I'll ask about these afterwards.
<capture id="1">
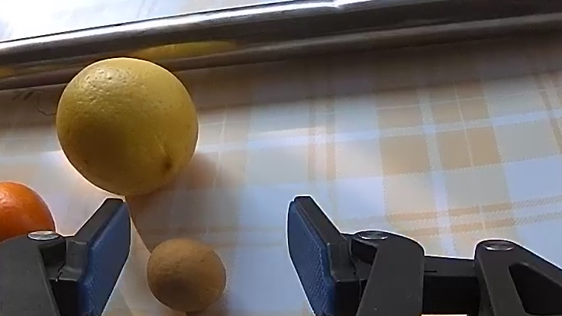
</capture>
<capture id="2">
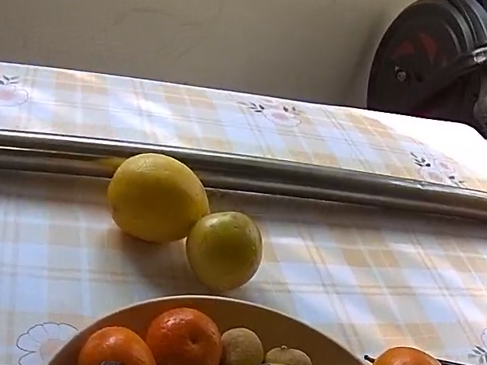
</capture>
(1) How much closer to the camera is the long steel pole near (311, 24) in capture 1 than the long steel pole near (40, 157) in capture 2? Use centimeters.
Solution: 13.1 cm
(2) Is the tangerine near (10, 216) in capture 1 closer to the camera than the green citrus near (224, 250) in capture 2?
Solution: yep
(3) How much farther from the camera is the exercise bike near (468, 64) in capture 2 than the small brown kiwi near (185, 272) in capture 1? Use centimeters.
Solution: 97.2 cm
